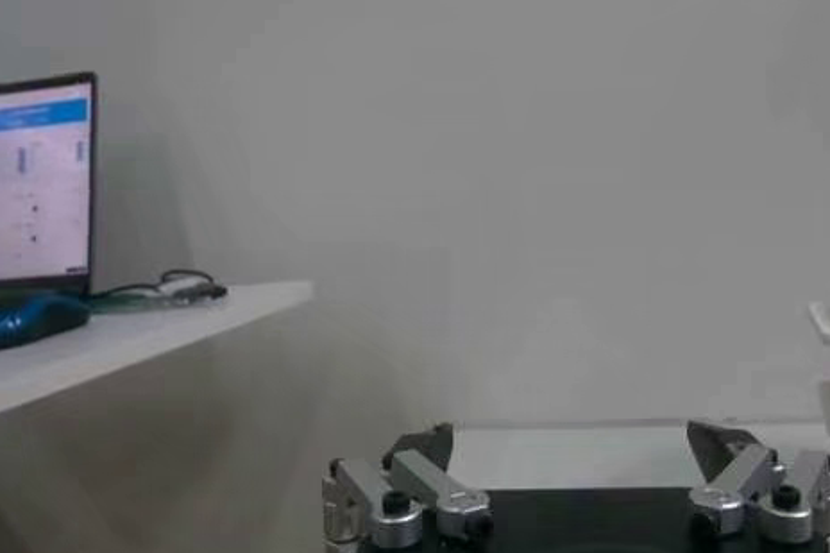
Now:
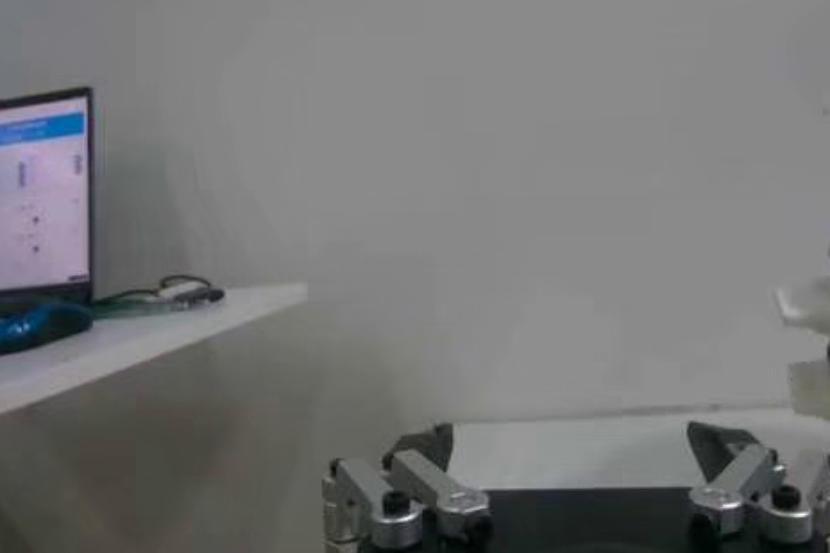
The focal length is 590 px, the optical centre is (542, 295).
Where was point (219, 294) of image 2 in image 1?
[221, 290]
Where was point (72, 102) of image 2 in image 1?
[76, 88]
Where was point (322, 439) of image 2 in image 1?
[327, 438]
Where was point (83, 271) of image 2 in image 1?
[81, 263]
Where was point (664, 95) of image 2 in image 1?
[687, 97]
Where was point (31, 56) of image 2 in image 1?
[35, 40]
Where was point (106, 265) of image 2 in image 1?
[105, 258]
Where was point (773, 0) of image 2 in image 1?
[804, 1]
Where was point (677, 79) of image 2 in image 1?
[701, 80]
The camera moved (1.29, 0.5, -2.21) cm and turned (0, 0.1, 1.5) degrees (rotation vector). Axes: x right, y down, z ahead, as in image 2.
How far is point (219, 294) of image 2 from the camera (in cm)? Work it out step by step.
In image 1: (221, 290)
Lens distortion: small
Corrected for the turn = (221, 290) rotated by (0, -0.1, -1.5) degrees = (220, 298)
Shift in y = 298 − 294 = 4 px, too small to triangulate
Depth ≈ 59.3 cm
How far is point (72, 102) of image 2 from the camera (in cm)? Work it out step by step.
In image 1: (76, 88)
Lens distortion: small
Corrected for the turn = (76, 88) rotated by (0, -0.1, -1.5) degrees = (69, 100)
Shift in x = 69 − 72 = -3 px, too small to triangulate
Depth ≈ 68.0 cm
